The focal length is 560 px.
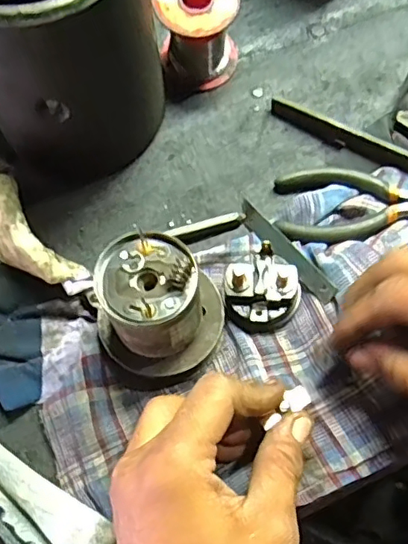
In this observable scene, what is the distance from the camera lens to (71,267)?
0.337 metres

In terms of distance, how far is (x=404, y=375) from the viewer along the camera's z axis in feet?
0.847

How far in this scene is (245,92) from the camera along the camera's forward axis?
409 mm

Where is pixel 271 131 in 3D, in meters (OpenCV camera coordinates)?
(0.047, -0.094, 0.396)

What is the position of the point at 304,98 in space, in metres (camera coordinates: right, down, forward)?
(0.072, -0.118, 0.404)

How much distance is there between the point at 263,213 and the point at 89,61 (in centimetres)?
13.8

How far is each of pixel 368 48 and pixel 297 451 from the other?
30.4cm

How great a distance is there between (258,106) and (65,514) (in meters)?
0.289

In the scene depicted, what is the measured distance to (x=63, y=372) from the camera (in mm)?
333

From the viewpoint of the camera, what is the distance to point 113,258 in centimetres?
28.7

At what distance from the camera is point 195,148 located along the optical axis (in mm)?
394

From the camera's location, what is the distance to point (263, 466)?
0.850 ft

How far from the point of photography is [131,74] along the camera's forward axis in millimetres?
330

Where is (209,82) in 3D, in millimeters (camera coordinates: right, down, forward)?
(5, -130, 411)

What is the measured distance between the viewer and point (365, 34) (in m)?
0.429

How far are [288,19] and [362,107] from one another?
9.1 centimetres

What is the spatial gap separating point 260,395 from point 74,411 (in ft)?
0.365
